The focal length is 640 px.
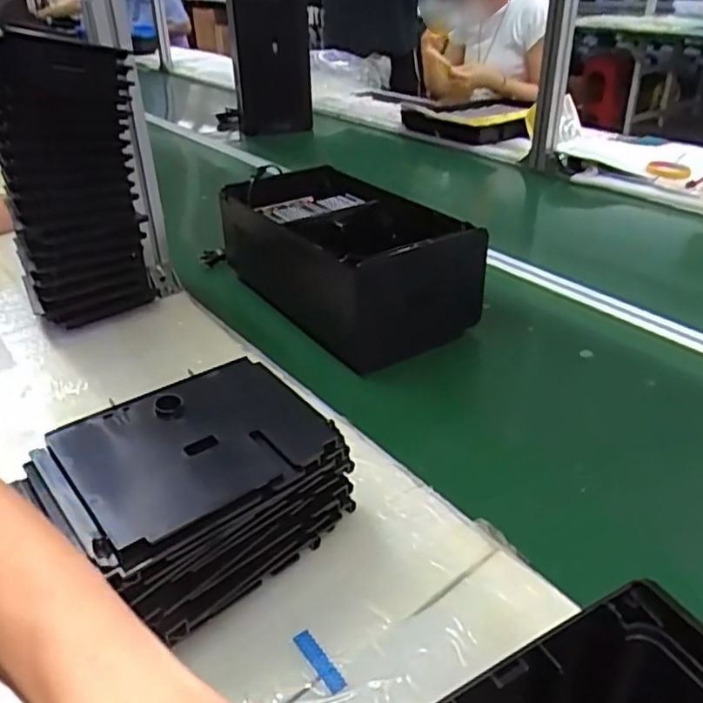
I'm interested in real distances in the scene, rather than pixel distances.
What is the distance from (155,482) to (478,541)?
256 millimetres

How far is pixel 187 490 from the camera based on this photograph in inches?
16.33

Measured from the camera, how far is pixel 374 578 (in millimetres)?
486

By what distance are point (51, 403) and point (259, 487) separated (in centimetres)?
40.4

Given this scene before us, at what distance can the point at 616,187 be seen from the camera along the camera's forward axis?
4.184ft

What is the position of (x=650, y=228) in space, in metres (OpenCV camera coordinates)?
(0.591, -0.243, 1.269)

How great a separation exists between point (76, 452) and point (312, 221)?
49.7cm

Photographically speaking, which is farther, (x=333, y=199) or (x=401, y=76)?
(x=401, y=76)

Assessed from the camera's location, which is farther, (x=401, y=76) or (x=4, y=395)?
(x=401, y=76)

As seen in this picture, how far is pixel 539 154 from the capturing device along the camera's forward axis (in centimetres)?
136.2

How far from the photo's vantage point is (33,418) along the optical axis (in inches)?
28.61

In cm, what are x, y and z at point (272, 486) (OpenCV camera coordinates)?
(-5.2, 8.9, 42.4)

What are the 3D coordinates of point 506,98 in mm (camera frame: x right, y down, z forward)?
(446, -727, 1844)

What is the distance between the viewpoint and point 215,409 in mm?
474

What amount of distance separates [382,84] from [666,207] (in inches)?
49.11

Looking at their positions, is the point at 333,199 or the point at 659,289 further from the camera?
the point at 659,289

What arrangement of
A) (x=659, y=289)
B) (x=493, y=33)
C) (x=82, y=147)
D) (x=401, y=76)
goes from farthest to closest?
(x=401, y=76), (x=493, y=33), (x=659, y=289), (x=82, y=147)

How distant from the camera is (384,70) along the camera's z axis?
214.5cm

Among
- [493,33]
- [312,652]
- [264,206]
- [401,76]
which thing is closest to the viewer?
[312,652]

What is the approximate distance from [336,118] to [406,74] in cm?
47.6

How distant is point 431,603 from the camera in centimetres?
46.6

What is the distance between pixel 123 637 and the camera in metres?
0.252

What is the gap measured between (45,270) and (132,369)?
158 millimetres
